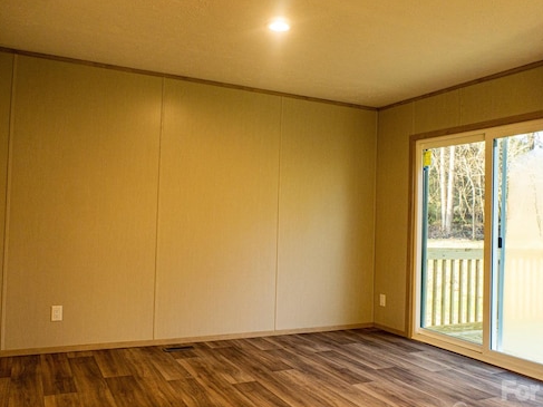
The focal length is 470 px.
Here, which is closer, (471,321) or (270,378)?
(270,378)

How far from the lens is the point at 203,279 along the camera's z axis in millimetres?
4400

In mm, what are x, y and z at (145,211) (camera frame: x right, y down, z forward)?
(-1118, 69, 4160)

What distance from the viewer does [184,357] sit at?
3876mm

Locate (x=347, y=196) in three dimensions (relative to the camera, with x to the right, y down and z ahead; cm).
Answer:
(83, -7, 522)

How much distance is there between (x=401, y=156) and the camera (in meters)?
5.05

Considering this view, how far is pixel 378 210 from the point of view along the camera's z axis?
5.33 metres

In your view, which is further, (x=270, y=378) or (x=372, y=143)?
(x=372, y=143)

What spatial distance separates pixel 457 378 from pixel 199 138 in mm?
2958

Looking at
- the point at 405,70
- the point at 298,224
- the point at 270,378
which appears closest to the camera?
the point at 270,378

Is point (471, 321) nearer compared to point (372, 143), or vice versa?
point (471, 321)

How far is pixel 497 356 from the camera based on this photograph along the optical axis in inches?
156

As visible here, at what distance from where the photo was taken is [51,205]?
3831 millimetres

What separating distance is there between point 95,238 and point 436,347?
328 centimetres

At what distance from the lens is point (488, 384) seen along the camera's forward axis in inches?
137

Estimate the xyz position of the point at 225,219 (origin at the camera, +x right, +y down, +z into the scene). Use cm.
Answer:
(-44, 15, 452)

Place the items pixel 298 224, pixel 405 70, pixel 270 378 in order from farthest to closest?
1. pixel 298 224
2. pixel 405 70
3. pixel 270 378

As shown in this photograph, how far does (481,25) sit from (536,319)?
2.26 m

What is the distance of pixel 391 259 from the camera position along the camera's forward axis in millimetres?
5102

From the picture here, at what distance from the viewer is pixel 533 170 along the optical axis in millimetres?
3808

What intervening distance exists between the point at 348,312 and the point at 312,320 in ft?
1.52

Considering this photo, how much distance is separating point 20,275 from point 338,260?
3.08 meters

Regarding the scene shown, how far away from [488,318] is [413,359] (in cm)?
73
